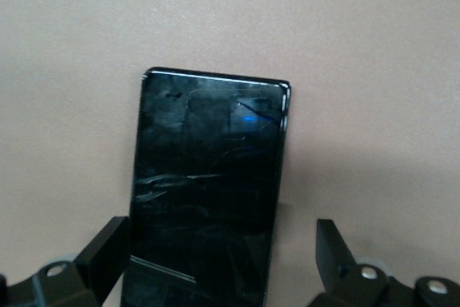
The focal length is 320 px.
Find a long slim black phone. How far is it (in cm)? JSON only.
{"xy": [208, 184], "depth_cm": 14.8}
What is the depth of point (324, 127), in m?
0.161
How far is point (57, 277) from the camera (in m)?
0.102
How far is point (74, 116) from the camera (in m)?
0.163
